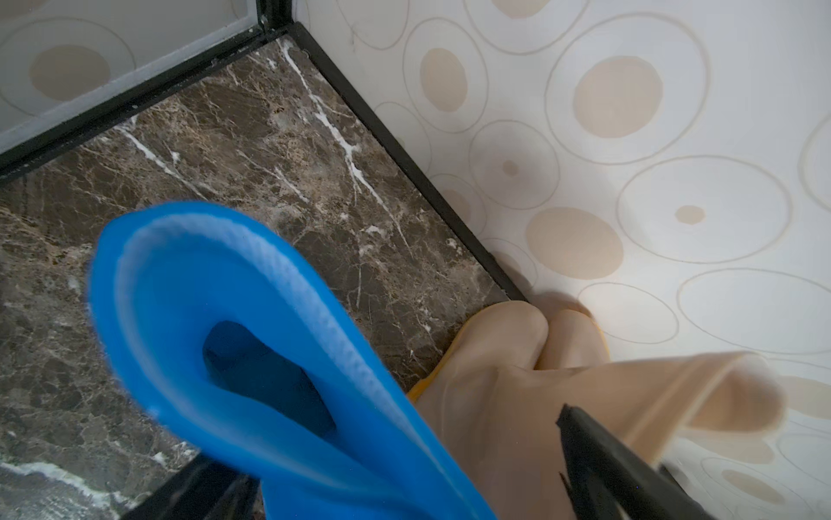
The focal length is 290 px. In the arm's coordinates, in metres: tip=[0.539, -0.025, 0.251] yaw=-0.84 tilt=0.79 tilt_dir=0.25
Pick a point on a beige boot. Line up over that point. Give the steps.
Beige boot: at (702, 392)
Where the gripper would land: (316, 358)
Gap right in the image ≈ 0.119 m
Gap up in the image ≈ 0.004 m
Image right, in the arm's axes = (cos(yaw), sin(yaw)) = (cos(-0.84), sin(-0.84)) = (0.667, -0.745)
Image up, in the arm's axes = (-sin(yaw), cos(yaw)) = (0.745, 0.667)
Move = gap right × image right + gap up × image up = 0.119 × (0.667, -0.745) + 0.004 × (0.745, 0.667) = (0.082, -0.086) m
Goal = tip + move = (0.539, -0.025) + (0.082, -0.086) = (0.621, -0.111) m
Distance to move = √(0.082² + (-0.086)²) = 0.119 m
Lined up before the move (within 0.02 m)? 0.119 ≥ 0.02, so no
